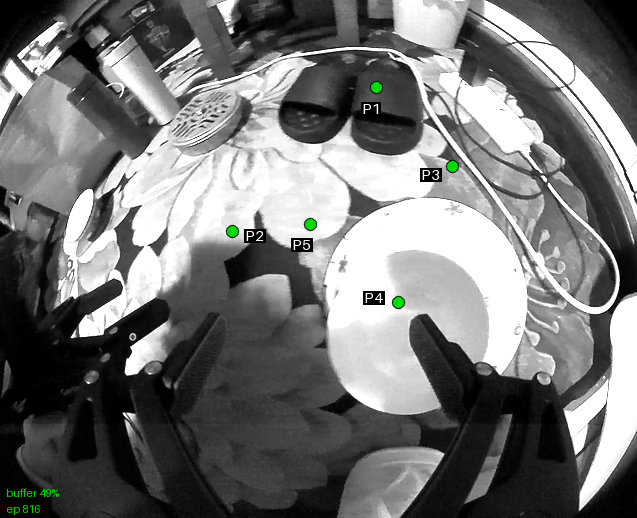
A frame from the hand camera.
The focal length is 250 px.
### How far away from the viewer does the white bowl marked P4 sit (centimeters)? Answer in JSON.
{"value_cm": 16.6}

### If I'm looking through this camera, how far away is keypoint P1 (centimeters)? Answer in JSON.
{"value_cm": 27.3}

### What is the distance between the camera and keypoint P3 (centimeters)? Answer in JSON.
{"value_cm": 27.8}

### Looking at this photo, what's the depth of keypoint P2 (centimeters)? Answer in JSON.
{"value_cm": 29.4}

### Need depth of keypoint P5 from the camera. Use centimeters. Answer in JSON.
{"value_cm": 28.2}

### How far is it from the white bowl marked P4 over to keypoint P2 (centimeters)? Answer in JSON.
{"value_cm": 21.5}

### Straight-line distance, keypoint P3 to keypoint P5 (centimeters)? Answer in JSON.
{"value_cm": 20.8}

